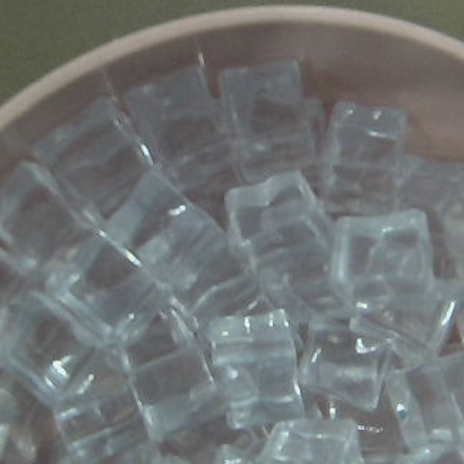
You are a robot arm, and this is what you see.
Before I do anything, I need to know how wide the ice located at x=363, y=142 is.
about 2.2cm

